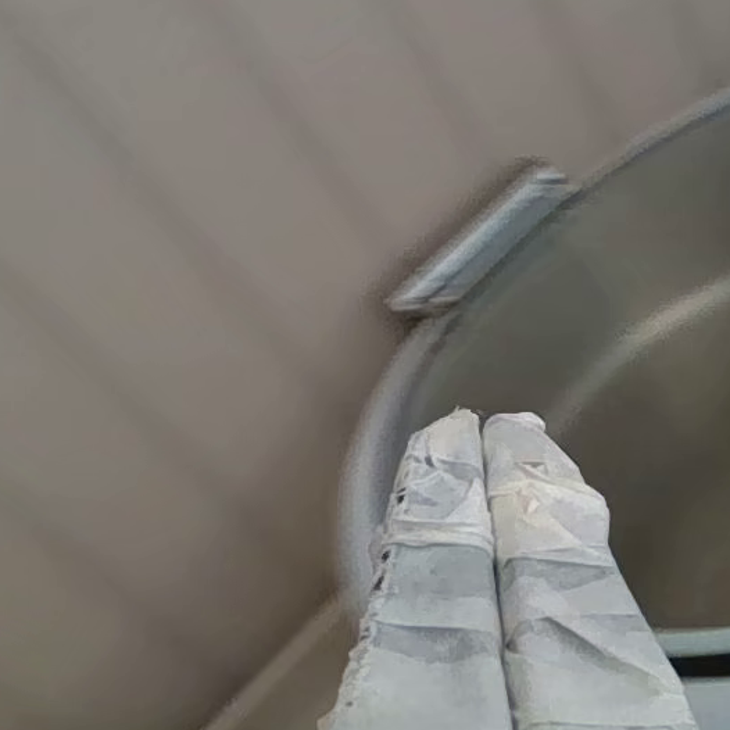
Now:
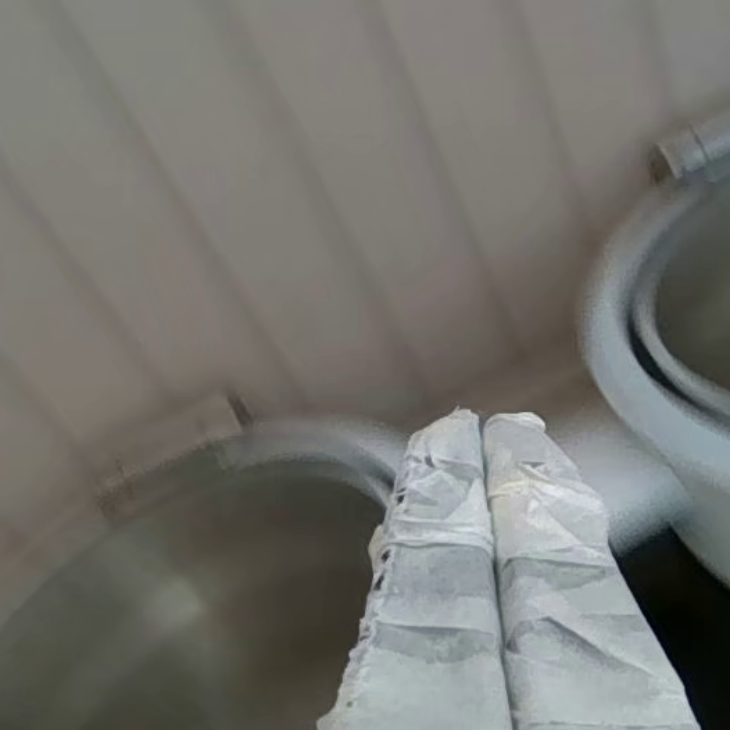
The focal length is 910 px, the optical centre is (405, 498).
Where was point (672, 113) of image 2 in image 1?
[396, 258]
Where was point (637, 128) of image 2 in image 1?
[363, 285]
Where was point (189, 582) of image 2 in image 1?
out of view
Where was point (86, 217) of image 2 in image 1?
out of view
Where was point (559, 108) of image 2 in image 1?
[252, 276]
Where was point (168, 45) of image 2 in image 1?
out of view
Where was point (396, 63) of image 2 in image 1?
[13, 278]
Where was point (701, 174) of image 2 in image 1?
[446, 303]
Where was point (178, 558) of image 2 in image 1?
out of view
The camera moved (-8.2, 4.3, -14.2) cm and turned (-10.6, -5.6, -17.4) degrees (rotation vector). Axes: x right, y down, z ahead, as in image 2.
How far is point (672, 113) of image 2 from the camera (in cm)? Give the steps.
In image 1: (396, 258)
Lens distortion: small
Without the rotation = (396, 258) rotated by (10.6, 5.6, 17.4) degrees = (591, 89)
Shift in x = 591 - 672 = -81 px
Pixels from centre = 591 - 405 = 186 px
Depth = (focal length × move right - pixels from centre × move ahead) / shift = (910 × (-8.2) - 186 × (-14.2)) / (-81) = (-7462 - (-2641.2)) / (-81) = -4820.8 / (-81) = 59.5 cm
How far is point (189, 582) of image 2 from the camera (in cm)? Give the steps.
In image 1: out of view, so can't triangulate
Depth ≈ 56.7 cm
